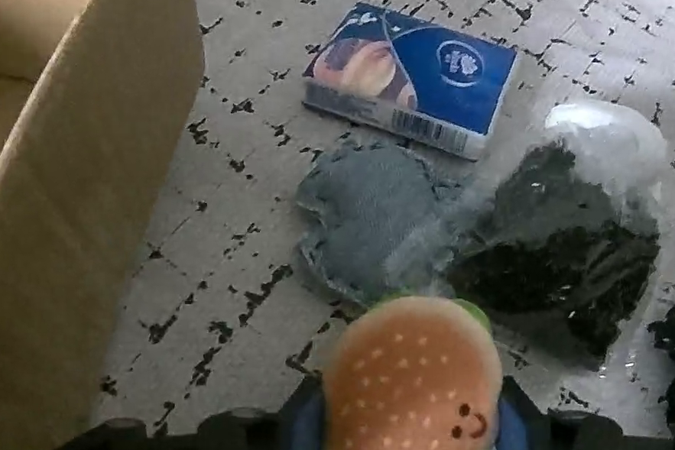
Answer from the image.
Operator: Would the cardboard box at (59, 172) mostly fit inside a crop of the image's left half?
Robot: Yes.
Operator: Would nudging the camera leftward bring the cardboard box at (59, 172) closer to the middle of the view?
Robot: Yes.
